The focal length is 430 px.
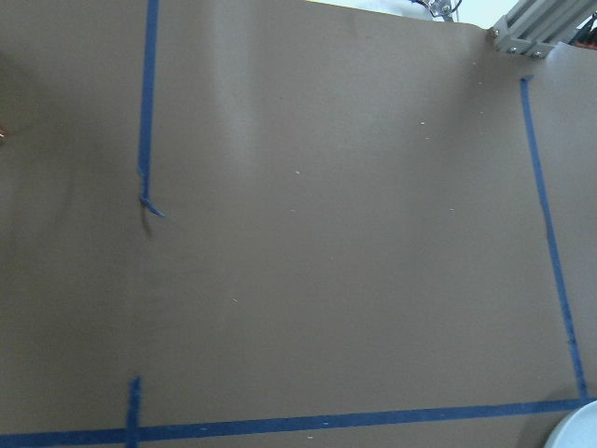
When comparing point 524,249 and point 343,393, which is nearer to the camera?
point 343,393

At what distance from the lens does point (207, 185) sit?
375 mm

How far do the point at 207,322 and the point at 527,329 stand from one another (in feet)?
0.973

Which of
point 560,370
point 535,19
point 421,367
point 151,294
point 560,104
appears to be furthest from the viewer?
point 560,104

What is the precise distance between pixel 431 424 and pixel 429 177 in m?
0.224

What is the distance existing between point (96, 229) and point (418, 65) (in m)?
0.355

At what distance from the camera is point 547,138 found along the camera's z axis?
0.475 metres

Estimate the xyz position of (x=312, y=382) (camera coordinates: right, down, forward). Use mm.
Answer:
(11, 126, 353)

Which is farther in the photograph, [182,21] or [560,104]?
[560,104]

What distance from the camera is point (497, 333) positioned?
401 millimetres

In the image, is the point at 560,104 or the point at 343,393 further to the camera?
the point at 560,104

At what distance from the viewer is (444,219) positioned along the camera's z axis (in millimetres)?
419

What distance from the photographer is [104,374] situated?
0.320 meters

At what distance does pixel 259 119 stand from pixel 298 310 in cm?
17.7

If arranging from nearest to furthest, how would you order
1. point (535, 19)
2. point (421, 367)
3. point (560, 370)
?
point (421, 367) < point (560, 370) < point (535, 19)

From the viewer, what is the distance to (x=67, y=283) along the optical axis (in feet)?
1.085

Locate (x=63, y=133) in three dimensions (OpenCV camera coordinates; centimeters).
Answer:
(-19.5, -7.8, 35.9)

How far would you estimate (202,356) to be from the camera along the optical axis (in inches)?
13.36

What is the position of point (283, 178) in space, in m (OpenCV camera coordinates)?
(-0.014, -0.043, 0.393)

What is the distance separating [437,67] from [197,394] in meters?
0.398

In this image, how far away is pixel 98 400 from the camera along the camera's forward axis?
1.034 feet

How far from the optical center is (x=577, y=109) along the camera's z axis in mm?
497

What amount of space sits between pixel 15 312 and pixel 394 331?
0.982ft
